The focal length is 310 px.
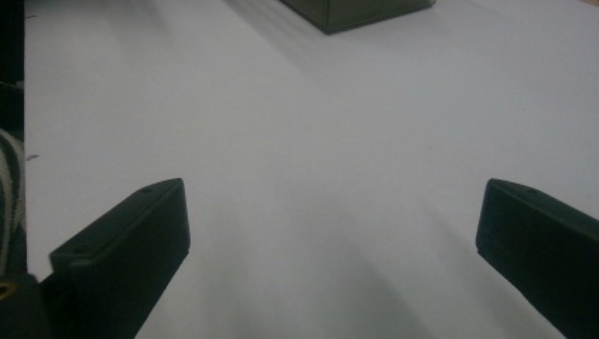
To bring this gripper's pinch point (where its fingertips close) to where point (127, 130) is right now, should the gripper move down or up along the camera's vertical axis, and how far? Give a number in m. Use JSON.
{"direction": "up", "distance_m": 0.028}

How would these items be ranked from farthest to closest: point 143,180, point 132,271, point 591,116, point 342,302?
point 591,116 → point 143,180 → point 342,302 → point 132,271

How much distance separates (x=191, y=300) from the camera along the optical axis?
0.375ft

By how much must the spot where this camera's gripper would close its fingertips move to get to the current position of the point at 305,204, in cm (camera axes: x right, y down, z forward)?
(-0.6, 1.0, 3.3)

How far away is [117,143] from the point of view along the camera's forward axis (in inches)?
6.56

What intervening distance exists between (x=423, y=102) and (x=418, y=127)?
1.11 inches

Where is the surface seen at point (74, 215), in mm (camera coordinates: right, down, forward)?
(-100, 21, 136)

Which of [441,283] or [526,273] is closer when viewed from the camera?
[526,273]

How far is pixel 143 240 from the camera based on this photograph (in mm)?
63

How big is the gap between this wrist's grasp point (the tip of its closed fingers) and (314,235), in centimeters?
3.2

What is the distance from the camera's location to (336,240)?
134mm

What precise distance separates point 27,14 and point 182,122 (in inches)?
8.30

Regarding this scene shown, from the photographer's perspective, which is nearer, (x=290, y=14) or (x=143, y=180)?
(x=143, y=180)

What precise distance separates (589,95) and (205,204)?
26.9cm

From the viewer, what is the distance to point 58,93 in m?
0.193

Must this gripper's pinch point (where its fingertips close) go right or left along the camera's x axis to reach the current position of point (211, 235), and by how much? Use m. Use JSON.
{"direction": "left", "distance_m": 0.047}

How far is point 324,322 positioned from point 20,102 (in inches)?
9.26

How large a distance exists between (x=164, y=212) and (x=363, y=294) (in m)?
0.083

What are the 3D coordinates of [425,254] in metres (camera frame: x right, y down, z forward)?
(0.054, 0.037, 0.131)

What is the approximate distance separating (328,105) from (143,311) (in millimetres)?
161

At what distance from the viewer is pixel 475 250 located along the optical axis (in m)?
0.133

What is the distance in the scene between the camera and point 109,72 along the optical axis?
0.211 meters

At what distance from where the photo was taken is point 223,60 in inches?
9.02

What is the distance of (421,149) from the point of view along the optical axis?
174 millimetres

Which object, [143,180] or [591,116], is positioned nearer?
[143,180]

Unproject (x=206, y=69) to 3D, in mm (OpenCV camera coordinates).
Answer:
(-66, -71, 219)

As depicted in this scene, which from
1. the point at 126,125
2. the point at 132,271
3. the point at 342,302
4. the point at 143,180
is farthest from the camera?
the point at 126,125
